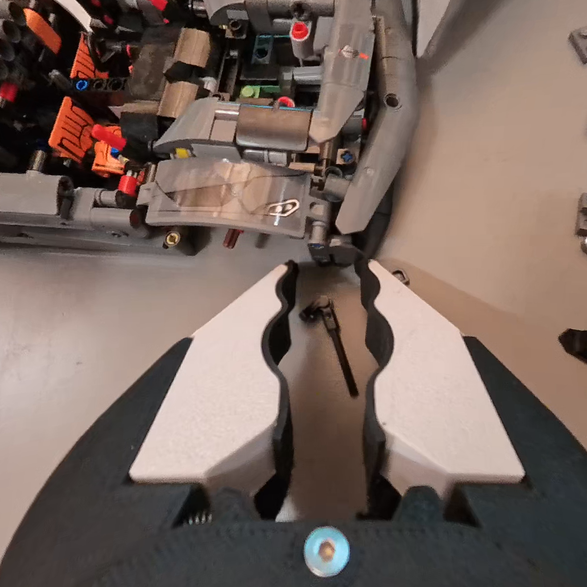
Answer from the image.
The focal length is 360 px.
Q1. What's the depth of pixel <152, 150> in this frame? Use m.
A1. 0.139 metres.

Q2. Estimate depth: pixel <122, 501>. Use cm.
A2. 6.1 centimetres.

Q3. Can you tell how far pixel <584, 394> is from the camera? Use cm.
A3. 11.7 centimetres.

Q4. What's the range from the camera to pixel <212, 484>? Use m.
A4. 0.063 metres.

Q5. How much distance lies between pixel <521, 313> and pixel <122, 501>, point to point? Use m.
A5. 0.138 metres.

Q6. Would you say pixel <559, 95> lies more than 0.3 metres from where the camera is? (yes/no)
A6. No.

